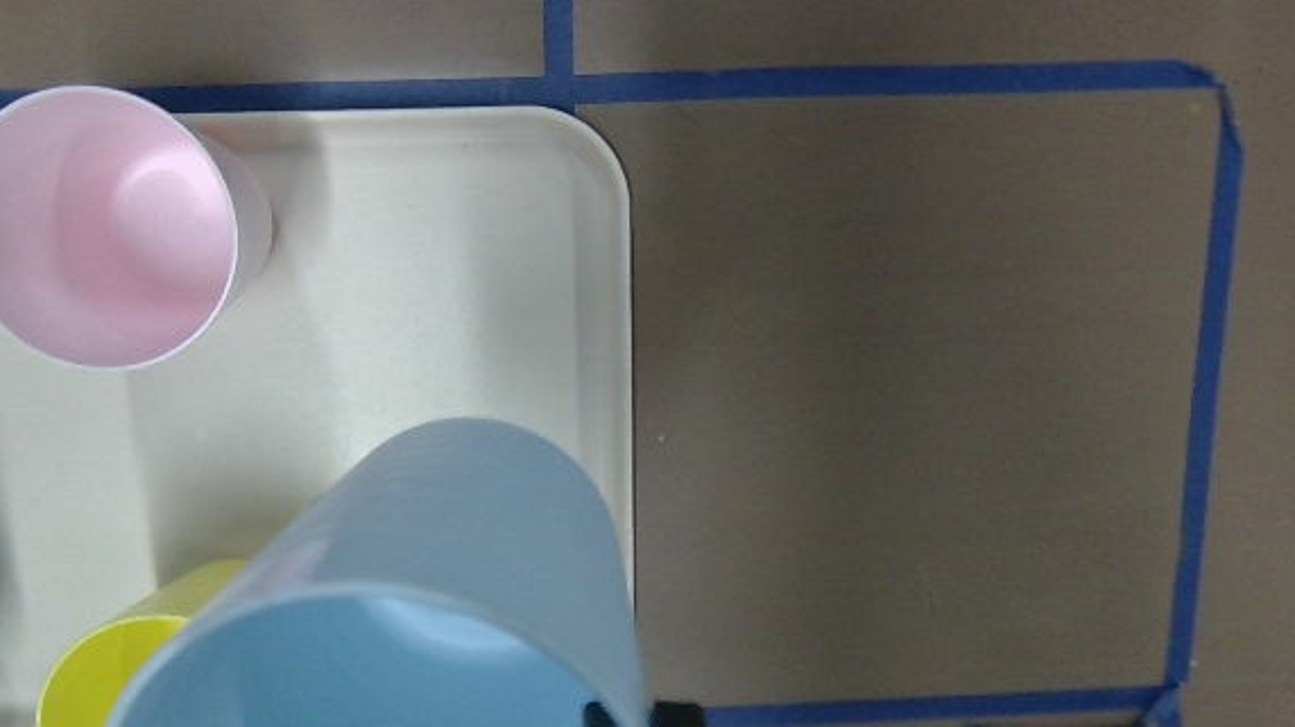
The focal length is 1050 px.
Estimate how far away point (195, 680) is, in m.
0.166
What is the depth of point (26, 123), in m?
0.302
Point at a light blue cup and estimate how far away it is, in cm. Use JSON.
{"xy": [376, 698], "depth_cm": 19.9}
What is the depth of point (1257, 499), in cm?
42.8
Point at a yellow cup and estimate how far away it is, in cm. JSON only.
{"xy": [96, 671], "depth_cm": 34.2}
